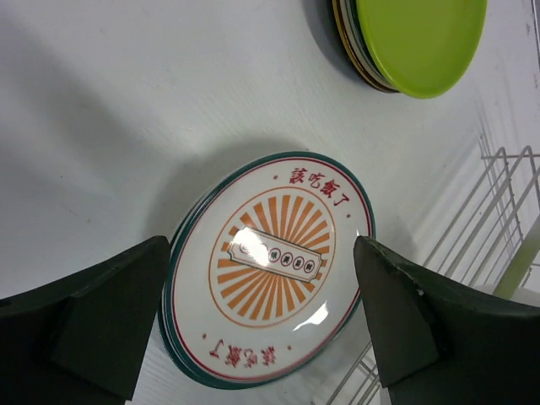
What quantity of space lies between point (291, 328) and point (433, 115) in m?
0.25

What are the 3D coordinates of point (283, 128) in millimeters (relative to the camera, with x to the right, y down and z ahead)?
(9, -54, 237)

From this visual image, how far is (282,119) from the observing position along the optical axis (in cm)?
23.5

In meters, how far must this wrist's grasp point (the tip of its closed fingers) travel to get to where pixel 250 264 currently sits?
0.09

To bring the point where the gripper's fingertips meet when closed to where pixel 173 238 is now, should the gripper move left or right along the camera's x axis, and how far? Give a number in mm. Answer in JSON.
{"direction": "left", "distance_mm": 52}

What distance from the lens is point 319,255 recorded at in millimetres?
270

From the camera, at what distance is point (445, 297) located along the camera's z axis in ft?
0.25

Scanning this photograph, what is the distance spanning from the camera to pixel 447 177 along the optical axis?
0.37 m

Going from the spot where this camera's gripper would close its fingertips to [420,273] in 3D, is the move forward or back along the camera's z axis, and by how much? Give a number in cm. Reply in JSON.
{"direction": "back", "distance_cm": 5.3}

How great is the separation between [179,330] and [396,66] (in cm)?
23.7

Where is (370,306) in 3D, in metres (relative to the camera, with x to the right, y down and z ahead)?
(0.038, 0.040, 0.125)

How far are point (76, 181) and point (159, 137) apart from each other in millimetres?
51

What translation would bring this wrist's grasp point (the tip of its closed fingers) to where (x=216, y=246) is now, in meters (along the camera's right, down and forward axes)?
(-0.031, 0.012, 0.068)

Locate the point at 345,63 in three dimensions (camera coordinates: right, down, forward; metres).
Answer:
(0.057, -0.109, 0.256)

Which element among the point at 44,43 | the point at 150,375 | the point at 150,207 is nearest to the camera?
the point at 44,43

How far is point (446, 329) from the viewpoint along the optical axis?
0.07 m

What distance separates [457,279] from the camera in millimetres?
421

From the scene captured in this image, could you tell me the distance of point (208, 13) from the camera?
0.19 m

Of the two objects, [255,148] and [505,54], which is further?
[505,54]

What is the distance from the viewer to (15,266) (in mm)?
166

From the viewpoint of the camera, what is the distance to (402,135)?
310 millimetres

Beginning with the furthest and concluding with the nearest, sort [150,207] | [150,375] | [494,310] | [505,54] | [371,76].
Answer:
[505,54] → [371,76] → [150,375] → [150,207] → [494,310]

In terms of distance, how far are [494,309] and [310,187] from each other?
183 mm

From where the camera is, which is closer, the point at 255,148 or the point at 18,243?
the point at 18,243

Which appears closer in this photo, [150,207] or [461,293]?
[461,293]

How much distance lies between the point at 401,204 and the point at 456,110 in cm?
12.4

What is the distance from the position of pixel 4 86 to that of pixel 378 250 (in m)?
0.18
